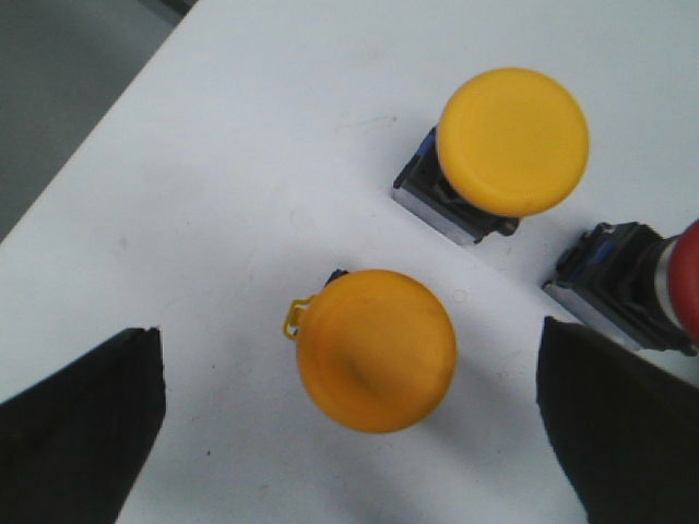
A grasp on the yellow button at 513,146 requires a jaw opening of about 1.5in.
The yellow button at 513,146 appears at a camera distance of 5.3in.
